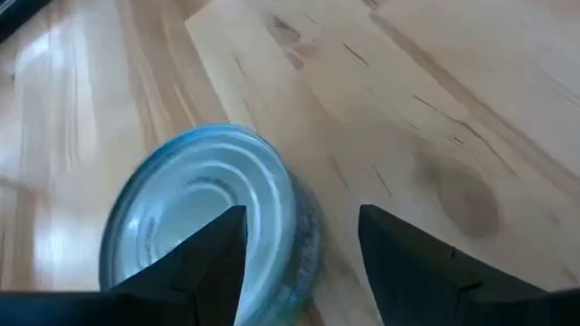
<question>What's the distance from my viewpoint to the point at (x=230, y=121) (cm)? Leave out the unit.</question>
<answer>18.6</answer>
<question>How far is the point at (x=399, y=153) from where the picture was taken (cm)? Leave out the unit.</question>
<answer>14.2</answer>
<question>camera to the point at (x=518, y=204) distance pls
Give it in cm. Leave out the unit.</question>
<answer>11.8</answer>
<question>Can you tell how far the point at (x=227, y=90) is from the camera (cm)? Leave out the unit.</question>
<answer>19.8</answer>
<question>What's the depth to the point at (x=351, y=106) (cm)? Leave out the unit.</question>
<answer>16.0</answer>
